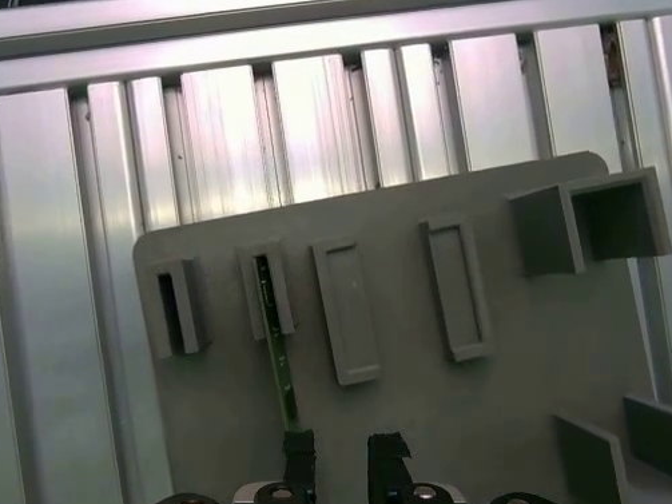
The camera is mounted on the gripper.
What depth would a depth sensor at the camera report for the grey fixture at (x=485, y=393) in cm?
22.5
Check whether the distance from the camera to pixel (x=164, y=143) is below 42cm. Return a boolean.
True
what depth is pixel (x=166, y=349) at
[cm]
19.1
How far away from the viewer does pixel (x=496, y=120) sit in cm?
23.9
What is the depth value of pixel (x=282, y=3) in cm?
23.0
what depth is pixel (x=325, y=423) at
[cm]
21.7
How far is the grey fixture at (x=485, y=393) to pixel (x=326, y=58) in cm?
16.0
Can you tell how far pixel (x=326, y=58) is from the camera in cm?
23.3
